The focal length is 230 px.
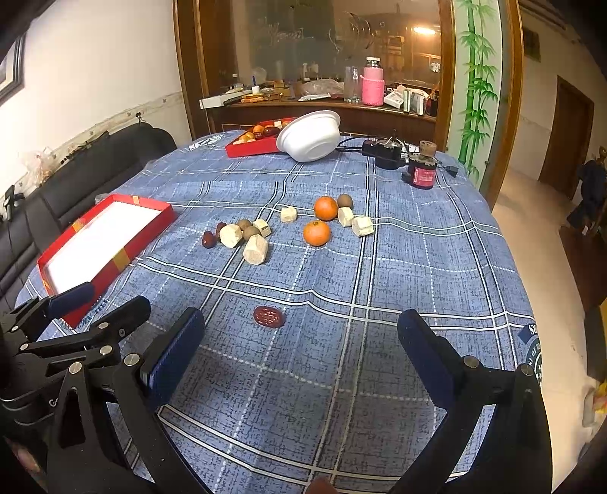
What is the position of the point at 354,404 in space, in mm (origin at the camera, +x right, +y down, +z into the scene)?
(42, 121, 148)

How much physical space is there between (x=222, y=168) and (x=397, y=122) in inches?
23.38

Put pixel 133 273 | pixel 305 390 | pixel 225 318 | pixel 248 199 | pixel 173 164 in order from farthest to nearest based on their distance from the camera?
pixel 173 164, pixel 248 199, pixel 133 273, pixel 225 318, pixel 305 390

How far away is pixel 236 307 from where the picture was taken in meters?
0.226

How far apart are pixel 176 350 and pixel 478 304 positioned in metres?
0.268

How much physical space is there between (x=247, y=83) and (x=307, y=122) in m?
1.042

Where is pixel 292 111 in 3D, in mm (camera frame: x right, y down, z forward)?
(-32, -554, 831)

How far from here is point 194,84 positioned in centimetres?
113.8

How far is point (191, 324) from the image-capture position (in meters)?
0.090

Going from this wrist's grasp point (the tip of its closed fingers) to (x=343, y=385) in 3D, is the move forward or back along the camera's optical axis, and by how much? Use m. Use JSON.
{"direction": "forward", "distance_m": 0.032}

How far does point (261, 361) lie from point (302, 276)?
0.342 feet

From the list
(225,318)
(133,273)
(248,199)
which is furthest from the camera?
(248,199)

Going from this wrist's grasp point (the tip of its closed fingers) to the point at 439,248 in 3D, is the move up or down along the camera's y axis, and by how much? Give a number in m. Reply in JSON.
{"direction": "up", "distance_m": 0.036}

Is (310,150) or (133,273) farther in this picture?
(310,150)

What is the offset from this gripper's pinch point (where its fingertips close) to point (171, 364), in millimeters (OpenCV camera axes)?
(-49, 6, -60)

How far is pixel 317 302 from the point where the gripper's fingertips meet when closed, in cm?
9.9

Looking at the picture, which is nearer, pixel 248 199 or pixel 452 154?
pixel 248 199

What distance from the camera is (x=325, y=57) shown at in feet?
2.574

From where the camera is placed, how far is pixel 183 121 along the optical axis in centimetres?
141.4

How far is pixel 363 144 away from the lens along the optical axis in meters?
0.508

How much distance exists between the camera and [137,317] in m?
0.120

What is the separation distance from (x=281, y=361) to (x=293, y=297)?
0.070 m

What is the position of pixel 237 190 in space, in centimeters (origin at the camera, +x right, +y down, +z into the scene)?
(-11.5, -10.4, 40.8)

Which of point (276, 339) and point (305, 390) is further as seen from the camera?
point (276, 339)

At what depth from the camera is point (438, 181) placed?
1.333 ft

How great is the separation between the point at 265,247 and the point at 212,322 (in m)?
0.105

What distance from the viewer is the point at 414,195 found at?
1.218 feet
